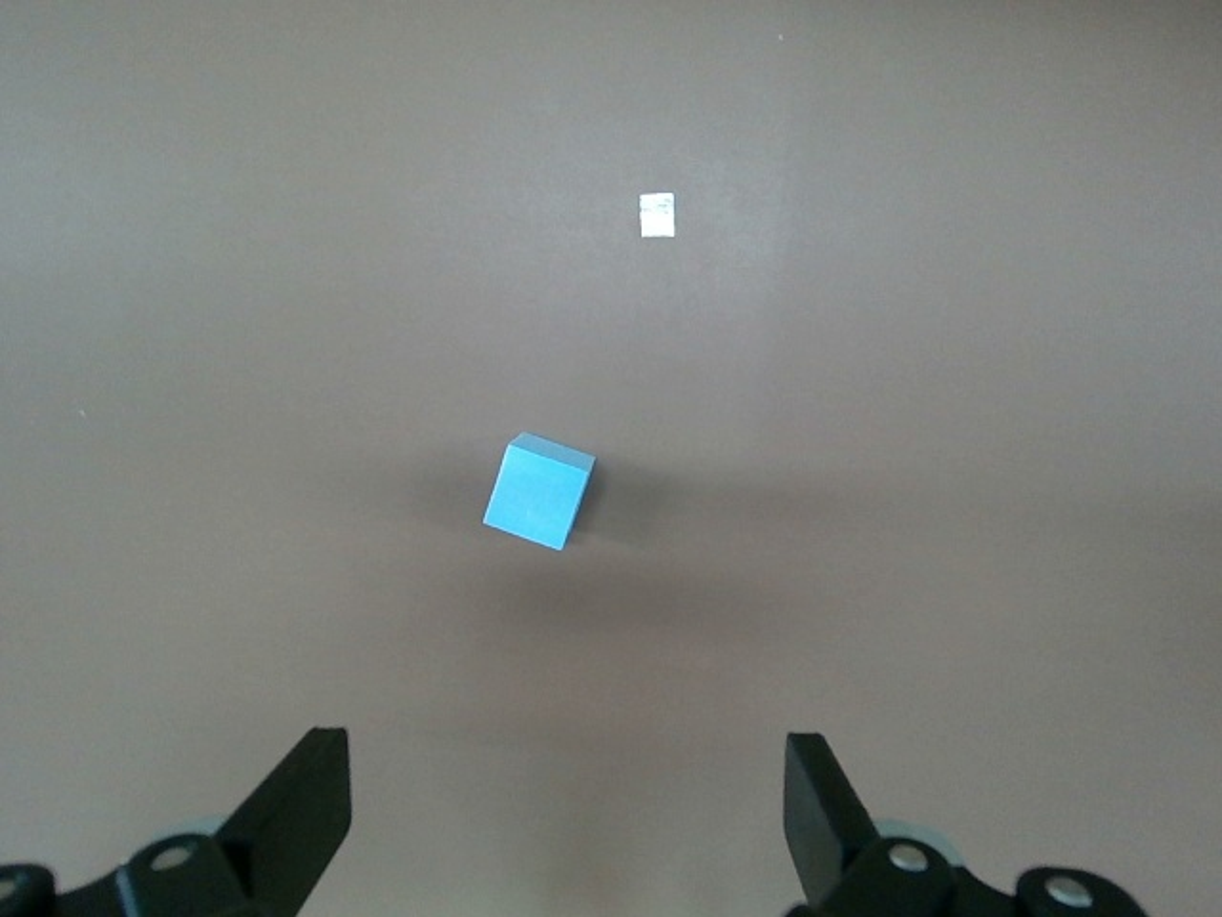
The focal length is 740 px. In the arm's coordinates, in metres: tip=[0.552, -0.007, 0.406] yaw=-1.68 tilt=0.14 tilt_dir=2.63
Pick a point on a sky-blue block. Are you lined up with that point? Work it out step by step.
Sky-blue block: at (545, 476)
Where the gripper would land: (631, 435)
Error right in the image ~ -0.058 m
Error up in the image ~ -0.018 m
Image right, in the arm's axes = (cos(yaw), sin(yaw)) = (cos(-1.68), sin(-1.68)) = (-0.109, -0.994)
Image up, in the arm's axes = (-sin(yaw), cos(yaw)) = (0.994, -0.109)
Move = error right * image right + error up * image up = -0.058 * (-0.109, -0.994) + (-0.018) * (0.994, -0.109) = (-0.012, 0.060) m
New position = tip + move = (0.552, -0.007) + (-0.012, 0.060) = (0.540, 0.053) m
Length of the move = sqrt((-0.012)**2 + 0.060**2) = 0.061 m
Lined up (within 0.02 m)? 0.061 >= 0.02, so no
